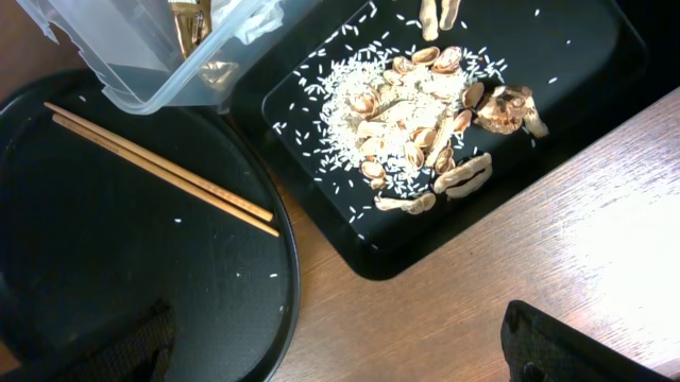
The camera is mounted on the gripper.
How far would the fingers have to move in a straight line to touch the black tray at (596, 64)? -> approximately 27.1 centimetres
